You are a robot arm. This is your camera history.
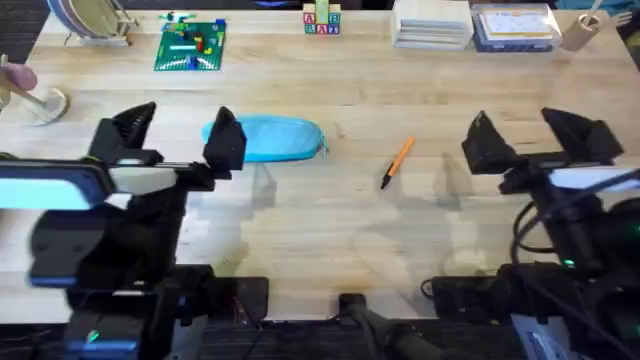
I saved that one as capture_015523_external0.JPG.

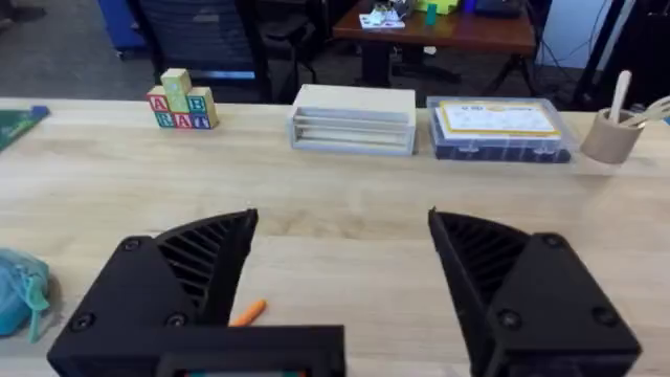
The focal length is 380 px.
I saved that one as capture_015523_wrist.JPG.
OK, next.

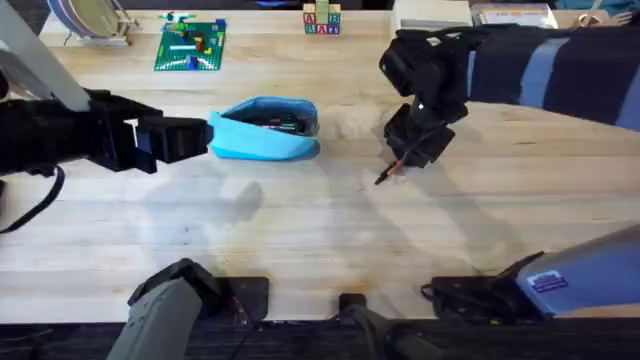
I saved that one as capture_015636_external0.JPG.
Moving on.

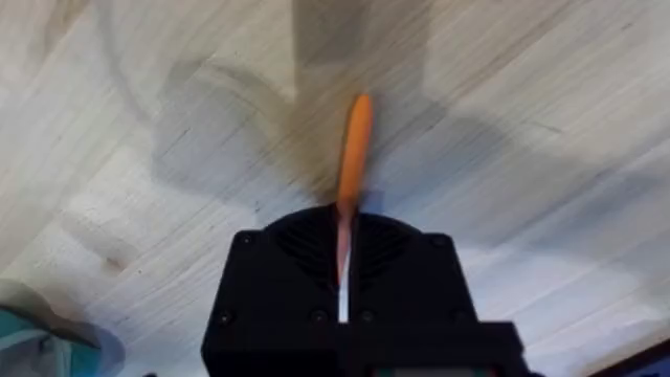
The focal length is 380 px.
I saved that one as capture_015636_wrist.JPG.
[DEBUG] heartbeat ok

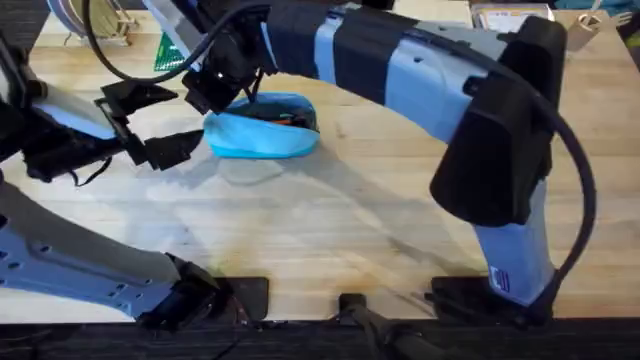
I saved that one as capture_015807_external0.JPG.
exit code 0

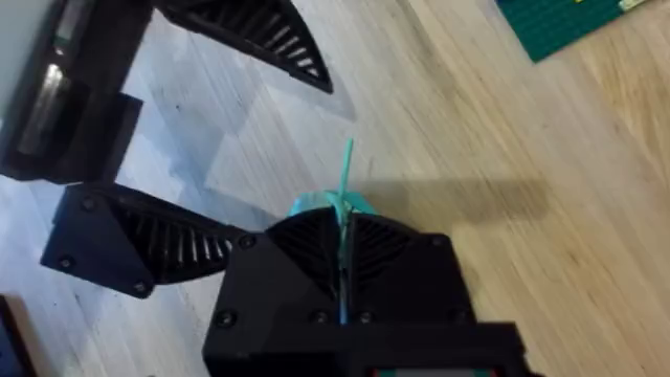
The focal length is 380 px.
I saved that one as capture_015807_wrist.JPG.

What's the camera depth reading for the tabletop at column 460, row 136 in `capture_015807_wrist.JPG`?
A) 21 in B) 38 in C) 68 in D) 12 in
D) 12 in

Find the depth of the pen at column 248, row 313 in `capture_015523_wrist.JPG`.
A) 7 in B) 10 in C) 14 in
C) 14 in

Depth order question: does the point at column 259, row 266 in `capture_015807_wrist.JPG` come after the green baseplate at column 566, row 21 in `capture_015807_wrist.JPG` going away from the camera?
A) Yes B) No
B) No

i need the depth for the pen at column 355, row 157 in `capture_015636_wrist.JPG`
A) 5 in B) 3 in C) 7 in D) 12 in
C) 7 in

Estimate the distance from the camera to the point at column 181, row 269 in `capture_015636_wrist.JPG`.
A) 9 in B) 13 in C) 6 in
A) 9 in

